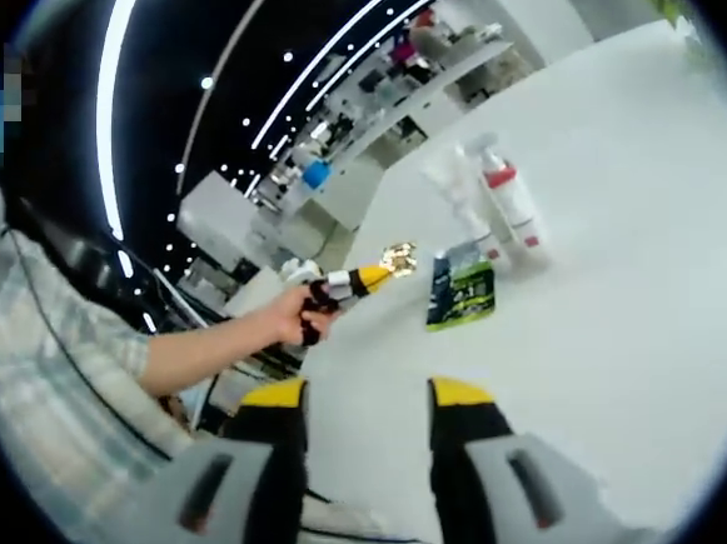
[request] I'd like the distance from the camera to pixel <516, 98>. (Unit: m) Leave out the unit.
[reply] 0.58
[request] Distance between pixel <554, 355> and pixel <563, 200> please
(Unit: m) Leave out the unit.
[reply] 0.23
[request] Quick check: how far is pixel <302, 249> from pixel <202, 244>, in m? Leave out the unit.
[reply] 2.26
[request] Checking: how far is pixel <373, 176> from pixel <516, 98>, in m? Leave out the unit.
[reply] 2.13
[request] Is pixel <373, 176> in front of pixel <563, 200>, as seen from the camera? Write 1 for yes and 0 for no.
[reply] 0
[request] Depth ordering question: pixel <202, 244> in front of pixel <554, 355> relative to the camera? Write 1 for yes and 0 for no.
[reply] 0
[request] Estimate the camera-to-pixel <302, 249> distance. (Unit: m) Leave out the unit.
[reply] 3.75
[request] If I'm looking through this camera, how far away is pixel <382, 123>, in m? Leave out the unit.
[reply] 2.67
